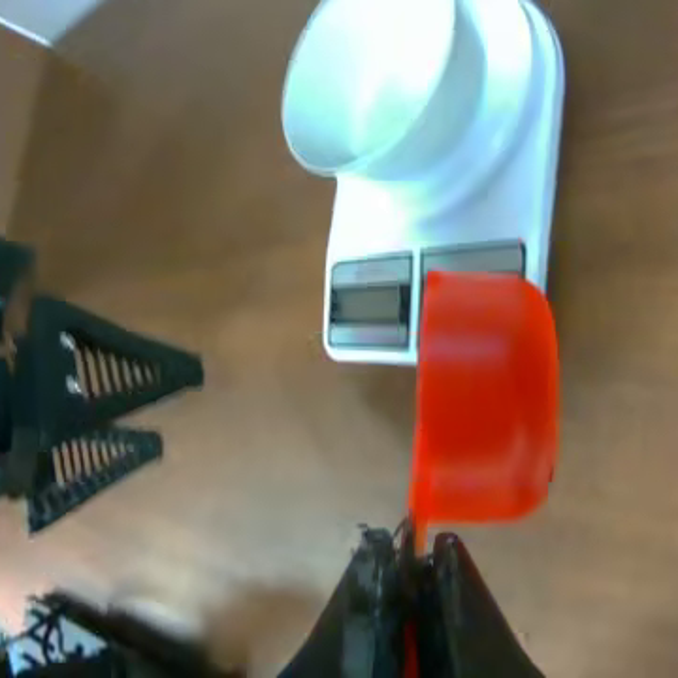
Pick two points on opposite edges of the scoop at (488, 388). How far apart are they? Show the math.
Real span ≈ 4.3 cm
Opposite edges: (481, 522), (495, 274)
Span in the image = sqrt((495 - 481)^2 + (522 - 274)^2) = 248 px
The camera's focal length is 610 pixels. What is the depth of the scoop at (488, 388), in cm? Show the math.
Depth = focal length * real span / span in the image = 610 * 4.3 / 248 = 10.6 cm
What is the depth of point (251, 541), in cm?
43.0
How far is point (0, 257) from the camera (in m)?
0.307
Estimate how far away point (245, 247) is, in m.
0.501
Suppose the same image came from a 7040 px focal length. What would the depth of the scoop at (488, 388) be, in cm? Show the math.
Depth = focal length * real span / span in the image = 7040 * 4.3 / 248 = 122.1 cm
